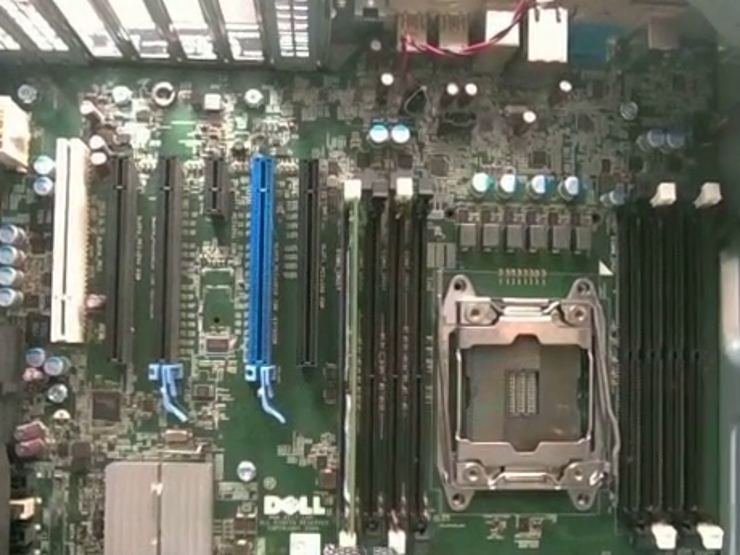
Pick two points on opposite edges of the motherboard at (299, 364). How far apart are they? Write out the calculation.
True size ≈ 30.2 cm
Opposite edges: (25, 371), (711, 355)
Size in the image = sqrt((711 - 25)^2 + (371 - 355)^2) = 686 px
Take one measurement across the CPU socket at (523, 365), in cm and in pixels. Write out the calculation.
True size ≈ 8.4 cm
Opposite edges: (523, 298), (523, 489)
Size in the image = 489 - 298 = 191 px
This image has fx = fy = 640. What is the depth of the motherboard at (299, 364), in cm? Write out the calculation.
Depth = focal length * true size / size in the image = 640 * 30.2 / 686 = 28.2 cm
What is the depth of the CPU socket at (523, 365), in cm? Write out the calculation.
Depth = focal length * true size / size in the image = 640 * 8.4 / 191 = 28.1 cm
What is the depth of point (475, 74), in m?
0.287
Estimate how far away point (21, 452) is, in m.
0.262
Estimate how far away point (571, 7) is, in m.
0.262
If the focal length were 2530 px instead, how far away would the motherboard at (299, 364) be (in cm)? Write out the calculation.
Depth = focal length * true size / size in the image = 2530 * 30.2 / 686 = 111.4 cm
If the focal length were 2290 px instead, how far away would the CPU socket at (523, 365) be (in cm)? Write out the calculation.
Depth = focal length * true size / size in the image = 2290 * 8.4 / 191 = 100.7 cm
